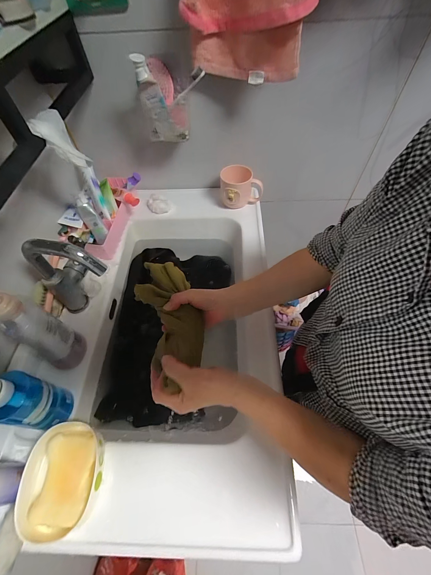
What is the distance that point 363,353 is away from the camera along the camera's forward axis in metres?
0.25

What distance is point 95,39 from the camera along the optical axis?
0.47 metres

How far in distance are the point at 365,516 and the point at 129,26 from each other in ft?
2.64

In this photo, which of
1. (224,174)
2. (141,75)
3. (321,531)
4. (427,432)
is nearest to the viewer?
(427,432)

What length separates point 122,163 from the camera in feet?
2.40

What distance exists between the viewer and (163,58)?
19.85 inches

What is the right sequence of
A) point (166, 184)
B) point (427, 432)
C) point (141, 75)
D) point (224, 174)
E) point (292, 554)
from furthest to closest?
point (166, 184) → point (224, 174) → point (141, 75) → point (292, 554) → point (427, 432)

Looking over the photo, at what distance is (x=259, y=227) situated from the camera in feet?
2.29

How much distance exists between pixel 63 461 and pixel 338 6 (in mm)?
877

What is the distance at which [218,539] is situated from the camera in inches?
13.51

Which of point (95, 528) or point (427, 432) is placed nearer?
point (427, 432)

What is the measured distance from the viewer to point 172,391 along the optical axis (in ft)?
1.09

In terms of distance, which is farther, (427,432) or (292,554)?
(292,554)

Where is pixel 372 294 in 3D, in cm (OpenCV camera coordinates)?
(16.1, 0.7, 25.6)

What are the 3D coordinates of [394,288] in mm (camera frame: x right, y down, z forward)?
(169, 1, 237)

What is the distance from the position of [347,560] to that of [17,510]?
132.2 cm

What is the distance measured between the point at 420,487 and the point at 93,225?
69.5 cm

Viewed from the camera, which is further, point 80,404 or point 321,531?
point 321,531

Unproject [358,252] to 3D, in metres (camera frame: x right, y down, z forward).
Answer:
(0.158, -0.039, 0.277)

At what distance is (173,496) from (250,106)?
75.1 cm

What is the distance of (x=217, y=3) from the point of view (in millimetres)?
423

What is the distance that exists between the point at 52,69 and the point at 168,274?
474mm

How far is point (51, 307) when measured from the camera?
19.96 inches
